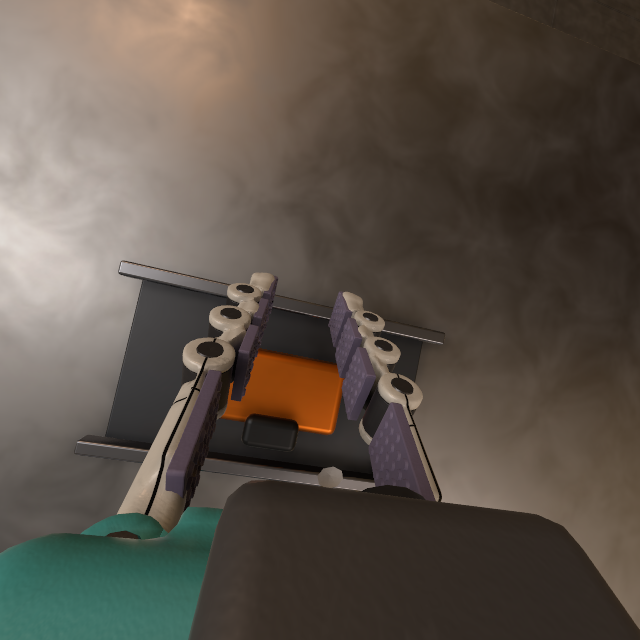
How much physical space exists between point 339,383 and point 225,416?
0.257 feet

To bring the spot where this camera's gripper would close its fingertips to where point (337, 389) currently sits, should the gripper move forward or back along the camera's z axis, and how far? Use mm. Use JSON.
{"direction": "forward", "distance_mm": 57}

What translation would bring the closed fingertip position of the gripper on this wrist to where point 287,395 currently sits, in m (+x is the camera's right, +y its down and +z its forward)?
(-0.014, 0.052, 0.052)

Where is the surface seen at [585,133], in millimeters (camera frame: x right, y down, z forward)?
(252, -177, 284)

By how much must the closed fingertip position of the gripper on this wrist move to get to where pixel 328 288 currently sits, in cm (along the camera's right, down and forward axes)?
(1.5, -2.4, 9.3)

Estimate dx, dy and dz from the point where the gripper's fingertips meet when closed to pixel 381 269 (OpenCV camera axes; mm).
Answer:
(59, -41, 100)

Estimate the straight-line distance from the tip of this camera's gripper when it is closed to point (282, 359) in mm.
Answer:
62

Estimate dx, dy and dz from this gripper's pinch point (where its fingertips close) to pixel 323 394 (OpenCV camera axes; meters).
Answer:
(0.010, 0.052, 0.056)

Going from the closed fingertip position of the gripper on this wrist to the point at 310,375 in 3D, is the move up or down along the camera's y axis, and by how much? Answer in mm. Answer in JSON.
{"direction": "down", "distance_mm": 39}

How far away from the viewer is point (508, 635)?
0.73 inches

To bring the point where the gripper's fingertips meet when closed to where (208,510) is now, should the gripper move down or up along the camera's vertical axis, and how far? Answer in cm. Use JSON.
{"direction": "down", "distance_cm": 2.9}

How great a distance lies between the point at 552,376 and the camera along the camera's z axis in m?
0.274

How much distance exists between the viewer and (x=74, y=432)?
8.34 inches

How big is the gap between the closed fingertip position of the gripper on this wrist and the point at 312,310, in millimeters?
69

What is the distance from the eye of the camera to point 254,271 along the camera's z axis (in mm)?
233

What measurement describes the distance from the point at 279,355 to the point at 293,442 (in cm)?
5.6

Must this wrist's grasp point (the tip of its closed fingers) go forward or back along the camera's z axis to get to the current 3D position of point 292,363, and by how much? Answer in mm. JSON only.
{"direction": "forward", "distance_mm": 53}

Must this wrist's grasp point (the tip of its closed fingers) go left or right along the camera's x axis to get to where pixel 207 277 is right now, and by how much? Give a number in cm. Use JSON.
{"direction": "left", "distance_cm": 7.8}

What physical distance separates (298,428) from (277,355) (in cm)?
4.9

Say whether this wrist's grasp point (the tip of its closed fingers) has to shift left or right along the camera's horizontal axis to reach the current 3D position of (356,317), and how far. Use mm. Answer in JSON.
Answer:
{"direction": "right", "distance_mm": 25}
